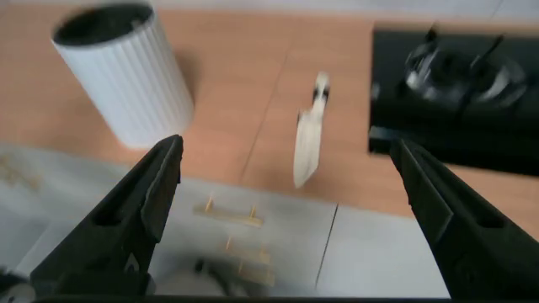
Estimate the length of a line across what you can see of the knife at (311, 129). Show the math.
Actual span ~ 4.4 cm
Opposite edges: (297, 128), (321, 131)
Span in pixels = sqrt((321 - 297)**2 + (131 - 128)**2) = 24 px
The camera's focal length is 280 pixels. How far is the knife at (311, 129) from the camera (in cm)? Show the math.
Distance = focal length * actual span / span in pixels = 280 * 4.4 / 24 = 51.3 cm
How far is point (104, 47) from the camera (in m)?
0.356
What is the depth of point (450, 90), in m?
0.535
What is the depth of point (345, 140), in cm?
48.2
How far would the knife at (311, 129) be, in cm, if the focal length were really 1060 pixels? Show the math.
Distance = focal length * actual span / span in pixels = 1060 * 4.4 / 24 = 194.3 cm
